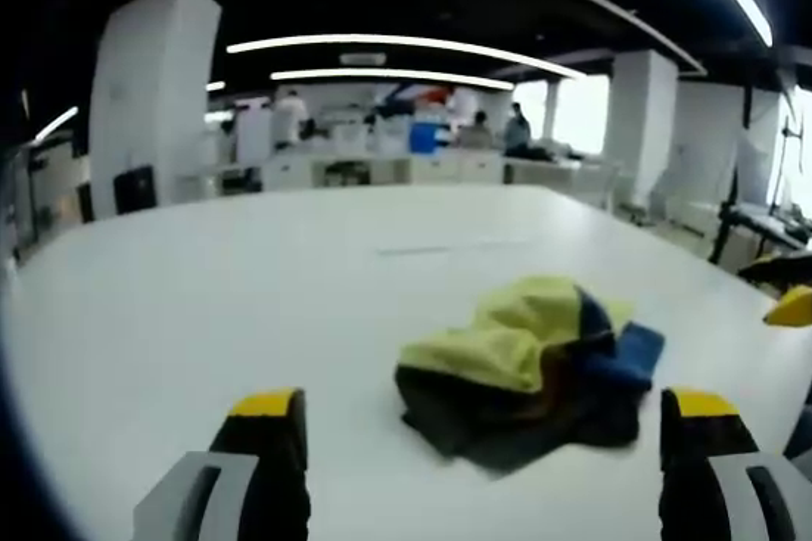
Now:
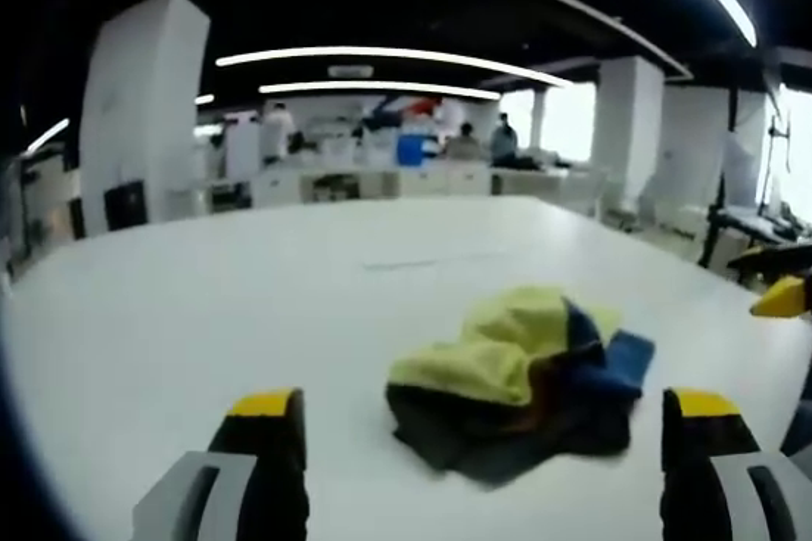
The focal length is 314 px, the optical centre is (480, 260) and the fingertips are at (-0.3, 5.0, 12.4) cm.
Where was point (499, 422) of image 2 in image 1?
[510, 408]
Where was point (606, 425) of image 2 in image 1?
[617, 415]
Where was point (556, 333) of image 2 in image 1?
[568, 322]
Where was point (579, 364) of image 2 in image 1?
[591, 353]
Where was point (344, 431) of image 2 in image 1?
[351, 415]
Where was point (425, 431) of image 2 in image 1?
[434, 416]
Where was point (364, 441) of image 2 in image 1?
[372, 425]
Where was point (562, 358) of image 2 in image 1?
[574, 347]
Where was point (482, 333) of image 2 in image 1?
[495, 319]
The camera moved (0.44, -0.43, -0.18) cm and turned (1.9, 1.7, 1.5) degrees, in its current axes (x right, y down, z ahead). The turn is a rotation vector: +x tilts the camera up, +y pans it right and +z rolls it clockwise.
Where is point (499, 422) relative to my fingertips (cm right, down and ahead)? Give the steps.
Same point in image 1: (510, 408)
Lens distortion: too large to triangulate
Depth ~ 21.6 cm
Right of the camera ~ 1.5 cm
Down from the camera ~ 12.3 cm
From the fingertips = (right, down, depth) - fingertips = (1.5, 12.3, 21.6) - (-0.3, 5.0, 12.4) = (1.8, 7.3, 9.2) cm
Is that point where the fingertips would close? no
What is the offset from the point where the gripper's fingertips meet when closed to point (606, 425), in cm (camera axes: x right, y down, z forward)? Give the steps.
Same point in image 1: (617, 415)
Lens distortion: too large to triangulate
Depth ~ 21.3 cm
Right of the camera ~ 10.2 cm
Down from the camera ~ 13.3 cm
From the fingertips = (right, down, depth) - fingertips = (10.2, 13.3, 21.3) - (-0.3, 5.0, 12.4) = (10.5, 8.3, 8.9) cm
Is that point where the fingertips would close? no
